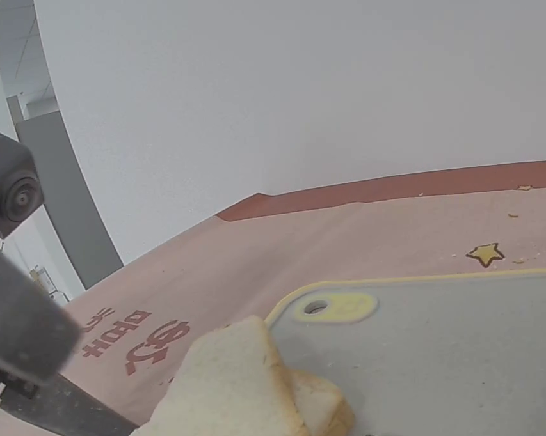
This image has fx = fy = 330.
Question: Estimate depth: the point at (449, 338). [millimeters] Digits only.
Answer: 109

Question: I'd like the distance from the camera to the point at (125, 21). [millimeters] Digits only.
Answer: 671

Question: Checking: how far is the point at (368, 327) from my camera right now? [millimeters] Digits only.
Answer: 136

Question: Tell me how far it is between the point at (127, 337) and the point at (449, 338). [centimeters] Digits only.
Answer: 22.3

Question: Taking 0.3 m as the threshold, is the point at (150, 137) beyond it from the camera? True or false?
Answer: true

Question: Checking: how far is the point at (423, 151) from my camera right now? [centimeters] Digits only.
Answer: 38.9

